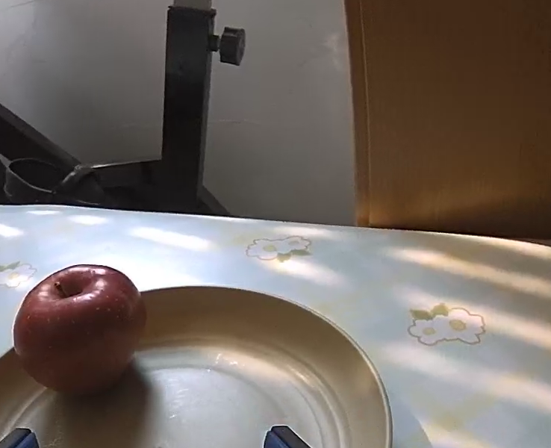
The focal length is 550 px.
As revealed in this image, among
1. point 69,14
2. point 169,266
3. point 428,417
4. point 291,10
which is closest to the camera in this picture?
point 428,417

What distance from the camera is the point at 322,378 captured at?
0.256m

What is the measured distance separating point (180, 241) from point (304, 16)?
689 millimetres

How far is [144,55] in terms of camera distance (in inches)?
41.83

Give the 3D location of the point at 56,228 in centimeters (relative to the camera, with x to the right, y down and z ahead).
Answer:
(-18.6, 0.2, 45.2)

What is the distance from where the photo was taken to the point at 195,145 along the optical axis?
81.0 cm

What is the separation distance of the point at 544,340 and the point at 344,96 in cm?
79.1

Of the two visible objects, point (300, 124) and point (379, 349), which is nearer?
point (379, 349)

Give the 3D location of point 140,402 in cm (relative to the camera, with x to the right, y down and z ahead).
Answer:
(-6.4, 8.6, 25.5)

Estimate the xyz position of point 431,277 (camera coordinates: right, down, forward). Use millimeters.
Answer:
(102, 31, 350)

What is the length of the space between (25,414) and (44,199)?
0.467 metres

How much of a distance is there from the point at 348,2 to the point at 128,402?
306 mm

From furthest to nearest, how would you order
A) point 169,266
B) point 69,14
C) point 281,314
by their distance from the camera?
point 69,14 → point 169,266 → point 281,314

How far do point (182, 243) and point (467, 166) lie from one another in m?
0.226

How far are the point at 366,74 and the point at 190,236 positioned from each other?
0.180 meters

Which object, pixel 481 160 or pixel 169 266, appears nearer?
pixel 169 266

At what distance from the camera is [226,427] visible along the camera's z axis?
240 millimetres

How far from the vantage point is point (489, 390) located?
0.844 ft

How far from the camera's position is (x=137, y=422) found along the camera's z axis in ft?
0.799

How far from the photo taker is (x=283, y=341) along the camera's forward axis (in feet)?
0.904

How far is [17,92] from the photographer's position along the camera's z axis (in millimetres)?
1150

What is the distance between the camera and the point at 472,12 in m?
0.360

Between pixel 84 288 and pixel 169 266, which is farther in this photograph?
pixel 169 266
